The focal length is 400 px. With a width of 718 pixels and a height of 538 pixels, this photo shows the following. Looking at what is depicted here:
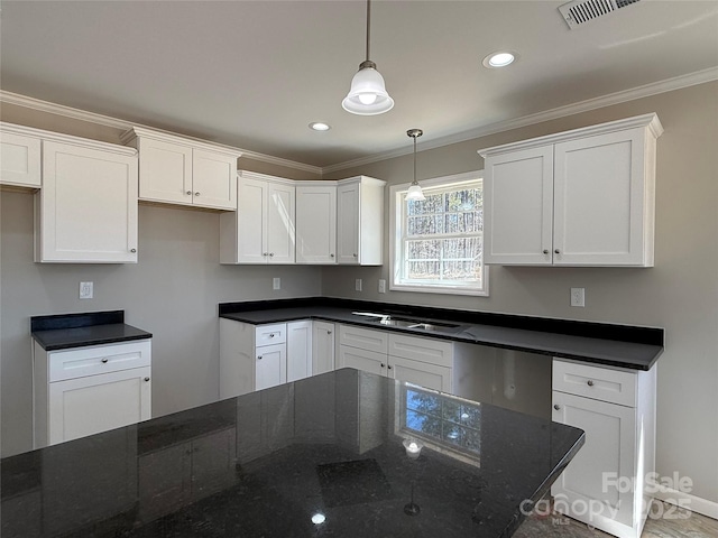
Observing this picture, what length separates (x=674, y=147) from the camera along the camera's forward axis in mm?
2299

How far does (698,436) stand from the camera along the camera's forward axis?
223cm

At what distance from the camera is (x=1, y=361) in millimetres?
2525

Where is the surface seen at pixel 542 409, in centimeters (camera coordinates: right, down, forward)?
(130, 100, 280)

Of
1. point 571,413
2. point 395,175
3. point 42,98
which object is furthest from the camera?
point 395,175

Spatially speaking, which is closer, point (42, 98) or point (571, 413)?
point (571, 413)

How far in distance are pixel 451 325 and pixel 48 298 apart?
2895mm

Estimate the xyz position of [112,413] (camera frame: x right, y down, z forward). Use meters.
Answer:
(-1.55, 0.91, 2.49)

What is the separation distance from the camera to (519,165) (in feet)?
8.43

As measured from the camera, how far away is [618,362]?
196 cm

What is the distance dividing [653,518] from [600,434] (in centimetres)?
68

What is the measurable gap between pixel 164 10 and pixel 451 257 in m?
2.58

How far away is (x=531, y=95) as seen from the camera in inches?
98.3

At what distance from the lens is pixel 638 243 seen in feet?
7.09

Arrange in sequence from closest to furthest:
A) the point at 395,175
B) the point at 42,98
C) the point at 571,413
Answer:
the point at 571,413
the point at 42,98
the point at 395,175

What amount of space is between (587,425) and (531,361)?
2.52 ft

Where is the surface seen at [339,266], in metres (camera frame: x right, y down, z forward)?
(-0.21, -0.03, 4.30)

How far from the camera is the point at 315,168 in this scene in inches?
173

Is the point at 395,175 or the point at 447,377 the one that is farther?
the point at 395,175

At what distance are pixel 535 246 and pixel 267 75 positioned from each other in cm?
192

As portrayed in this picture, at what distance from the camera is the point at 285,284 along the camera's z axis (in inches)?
163

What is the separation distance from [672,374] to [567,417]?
74cm
